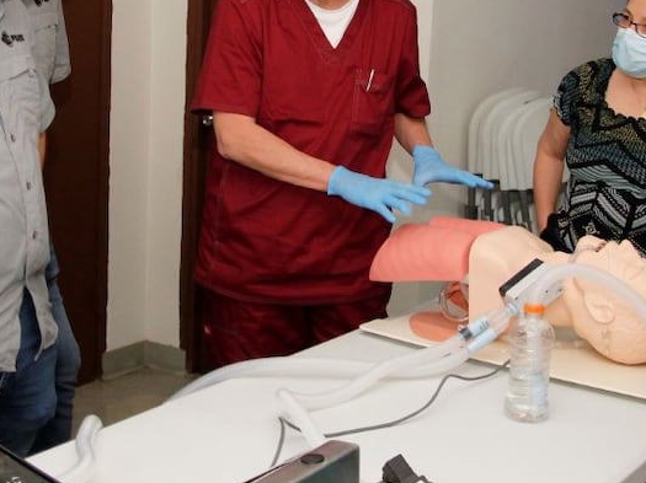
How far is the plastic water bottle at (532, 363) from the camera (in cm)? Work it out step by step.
Edges: (533, 304), (525, 422)
True size ≈ 18.4 cm
Apparent size = √((533 − 525)² + (422 − 304)²) = 118 px
Focal length ≈ 1170 px
Distance = focal length × true size / apparent size = 1170 × 18.4 / 118 = 182.4 cm
